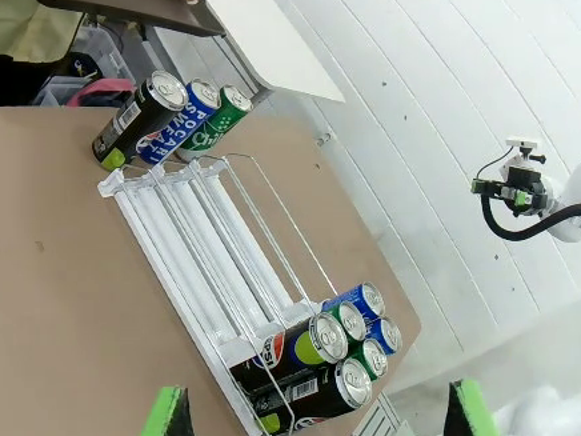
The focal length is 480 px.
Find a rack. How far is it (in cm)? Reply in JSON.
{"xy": [228, 295], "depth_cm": 63.2}
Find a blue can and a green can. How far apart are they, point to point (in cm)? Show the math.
Blue can: at (155, 148), depth ≈ 60.7 cm
Green can: at (237, 104), depth ≈ 64.8 cm
Offset across the image ≈ 12.6 cm
Depth offset = 64.8 − 60.7 = 4.1 cm
Total distance = √(offset across the image² + depth offset²) = √(12.6² + 4.1²) = 13.3 cm
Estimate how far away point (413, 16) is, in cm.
176.9
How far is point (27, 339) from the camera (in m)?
0.411
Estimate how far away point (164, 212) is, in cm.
62.4
